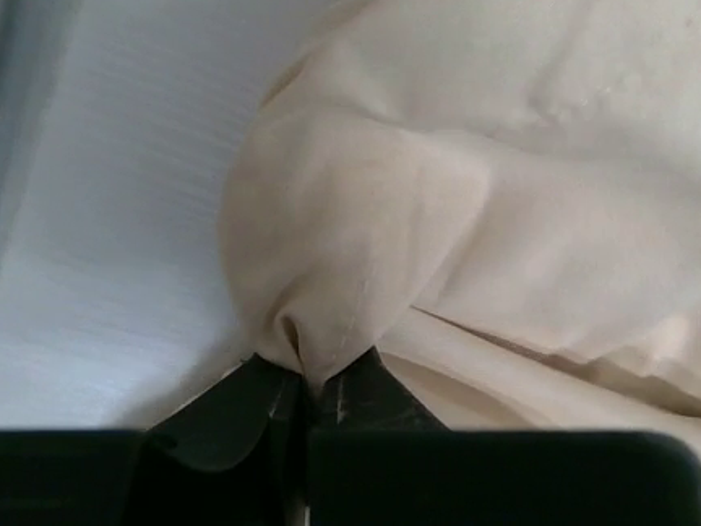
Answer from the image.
How far is the surface at (432,21) from the surface at (515,33)?

Approximately 1.5 centimetres

Could you check which is nearer to the camera, the surface at (432,21) or the surface at (390,346)?

The surface at (432,21)

Depth of the surface at (492,25) from the viewer?

Approximately 11.1 centimetres

Which of the surface at (391,419) or the surface at (515,33) is the shorter distance from the camera?

The surface at (391,419)

